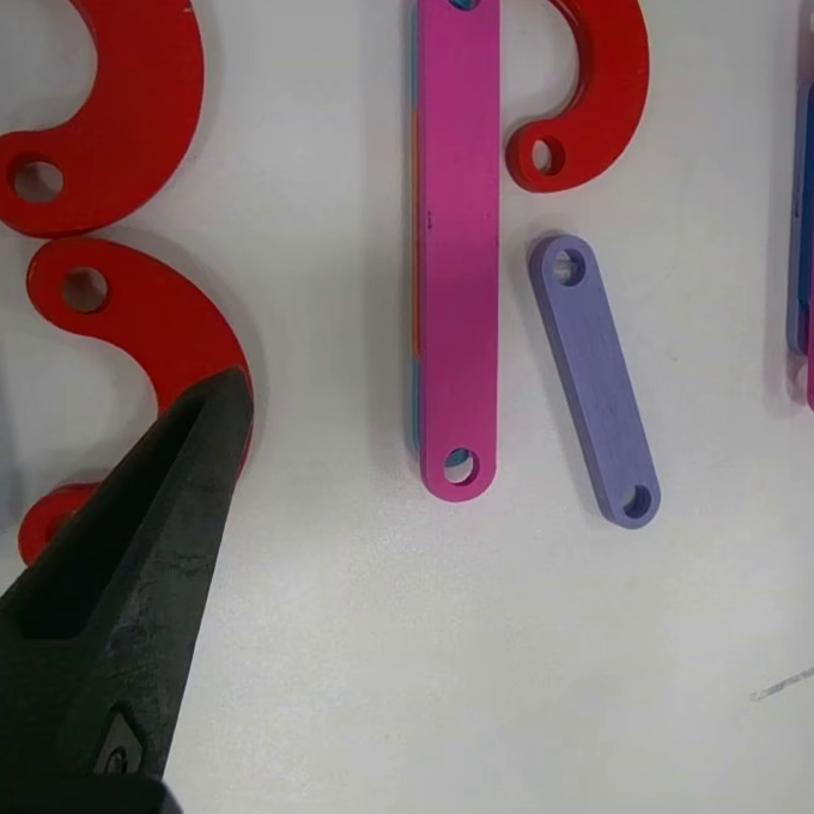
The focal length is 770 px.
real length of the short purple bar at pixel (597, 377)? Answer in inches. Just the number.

3.4

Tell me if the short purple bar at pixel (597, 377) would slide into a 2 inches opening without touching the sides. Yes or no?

yes

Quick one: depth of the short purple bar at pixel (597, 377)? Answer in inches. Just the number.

8.4

